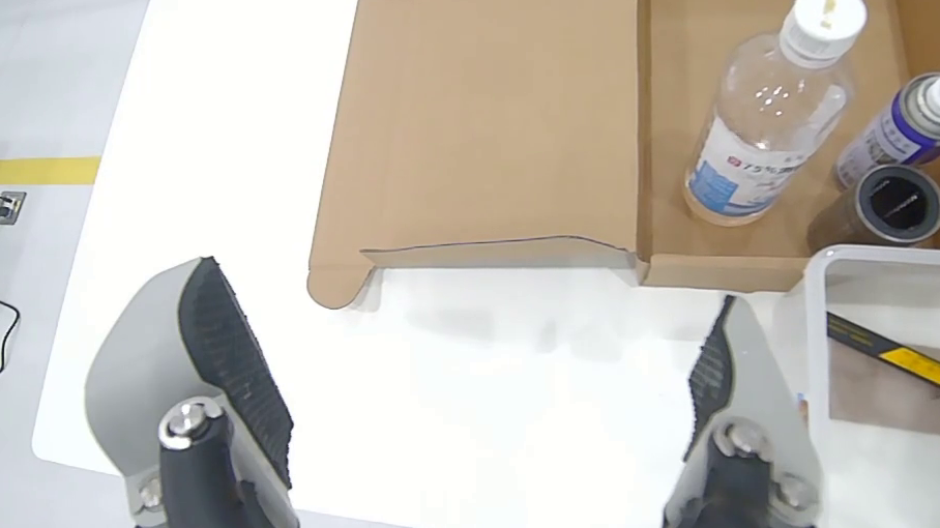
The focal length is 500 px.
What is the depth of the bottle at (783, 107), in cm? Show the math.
Actual size ≈ 6.1 cm
Endpoints: (721, 81), (832, 128)
Size in the image = sqrt((832 - 721)^2 + (128 - 81)^2) = 121 px
Distance from the camera = focal length * actual size / size in the image = 500 * 6.1 / 121 = 25.2 cm
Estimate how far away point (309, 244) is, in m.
0.439
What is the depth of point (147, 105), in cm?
51.8
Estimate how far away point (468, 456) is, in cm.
37.0
